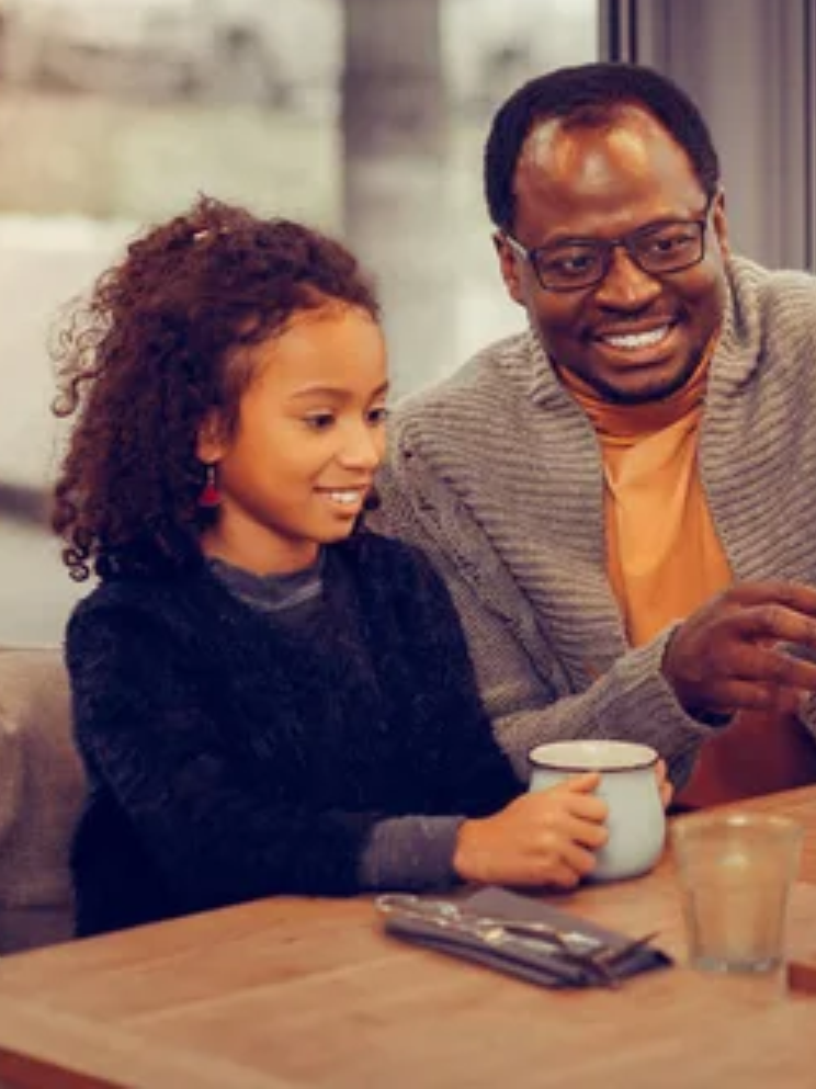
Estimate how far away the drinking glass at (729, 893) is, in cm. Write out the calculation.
Edge pixels: (736, 811), (736, 974)
Real size across the line of sight ≈ 11.3 cm
Apparent size = 974 - 811 = 163 px
Focal length ≈ 3100 px
Depth = focal length · real size / apparent size = 3100 · 11.3 / 163 = 214.9 cm
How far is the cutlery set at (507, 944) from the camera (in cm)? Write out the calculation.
Edge pixels: (391, 895), (640, 975)
Real size across the line of sight ≈ 18.4 cm
Apparent size = √((640 - 391)² + (975 - 895)²) = 262 px
Depth = focal length · real size / apparent size = 3100 · 18.4 / 262 = 217.7 cm
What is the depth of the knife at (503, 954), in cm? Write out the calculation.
Edge pixels: (385, 914), (599, 983)
Real size across the line of sight ≈ 15.8 cm
Apparent size = √((599 - 385)² + (983 - 914)²) = 225 px
Depth = focal length · real size / apparent size = 3100 · 15.8 / 225 = 217.7 cm
